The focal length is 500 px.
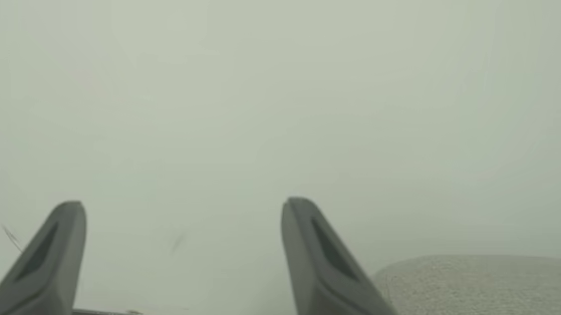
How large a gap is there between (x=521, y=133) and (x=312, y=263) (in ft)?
2.257

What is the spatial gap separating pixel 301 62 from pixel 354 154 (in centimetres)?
14.6

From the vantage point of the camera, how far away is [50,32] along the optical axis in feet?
2.033

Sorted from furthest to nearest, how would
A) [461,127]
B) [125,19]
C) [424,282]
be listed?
1. [461,127]
2. [125,19]
3. [424,282]

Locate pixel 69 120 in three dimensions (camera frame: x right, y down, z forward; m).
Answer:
(-0.294, -0.054, 0.664)

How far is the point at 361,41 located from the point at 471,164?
0.222 metres

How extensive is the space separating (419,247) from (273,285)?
215 mm

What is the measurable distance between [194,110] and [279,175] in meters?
0.149

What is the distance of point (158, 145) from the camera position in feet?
2.251

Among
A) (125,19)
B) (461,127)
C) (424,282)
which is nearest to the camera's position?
(424,282)

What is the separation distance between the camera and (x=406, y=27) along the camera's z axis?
657 millimetres

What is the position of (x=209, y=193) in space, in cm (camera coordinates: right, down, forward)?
(-10.2, 5.1, 71.9)

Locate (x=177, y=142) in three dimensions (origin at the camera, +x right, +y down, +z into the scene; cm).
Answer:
(-14.3, -2.1, 68.7)

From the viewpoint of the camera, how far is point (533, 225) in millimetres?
768

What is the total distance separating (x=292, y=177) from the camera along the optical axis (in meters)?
0.718

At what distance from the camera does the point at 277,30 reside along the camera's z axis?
645mm

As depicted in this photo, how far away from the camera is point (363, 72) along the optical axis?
2.208ft

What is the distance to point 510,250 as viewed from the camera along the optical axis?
77.8 cm

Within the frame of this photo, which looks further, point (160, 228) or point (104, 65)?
point (160, 228)

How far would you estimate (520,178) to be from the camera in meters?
0.739

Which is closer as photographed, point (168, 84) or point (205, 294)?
point (168, 84)

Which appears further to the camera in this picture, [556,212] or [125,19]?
[556,212]

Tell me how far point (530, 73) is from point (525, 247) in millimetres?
243
